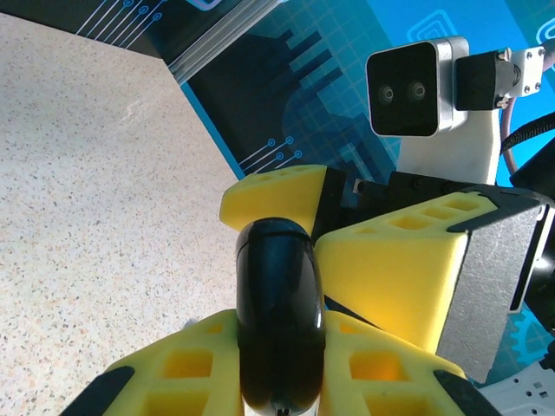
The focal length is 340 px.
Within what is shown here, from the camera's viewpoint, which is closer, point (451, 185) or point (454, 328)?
point (454, 328)

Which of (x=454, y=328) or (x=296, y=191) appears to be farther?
(x=296, y=191)

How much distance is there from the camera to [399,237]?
91 millimetres

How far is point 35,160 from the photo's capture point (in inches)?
13.68

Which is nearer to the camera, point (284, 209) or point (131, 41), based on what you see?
point (284, 209)

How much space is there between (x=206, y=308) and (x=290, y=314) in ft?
1.360

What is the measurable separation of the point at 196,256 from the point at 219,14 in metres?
0.509

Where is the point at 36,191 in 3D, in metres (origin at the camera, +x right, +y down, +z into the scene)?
(-0.238, -0.015, 0.331)

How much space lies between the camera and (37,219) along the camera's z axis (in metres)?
0.318

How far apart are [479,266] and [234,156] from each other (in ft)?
2.443

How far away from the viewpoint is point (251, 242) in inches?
3.14

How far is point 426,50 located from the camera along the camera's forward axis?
142mm

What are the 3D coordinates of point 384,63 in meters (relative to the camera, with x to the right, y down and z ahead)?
(0.051, -0.068, 0.159)

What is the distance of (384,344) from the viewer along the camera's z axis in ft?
0.233

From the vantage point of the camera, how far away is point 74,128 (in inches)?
16.29

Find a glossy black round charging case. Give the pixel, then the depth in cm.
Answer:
(278,304), 6.8 cm

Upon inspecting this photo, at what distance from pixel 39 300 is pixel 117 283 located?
8.0 centimetres

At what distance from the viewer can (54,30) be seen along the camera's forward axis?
471 mm
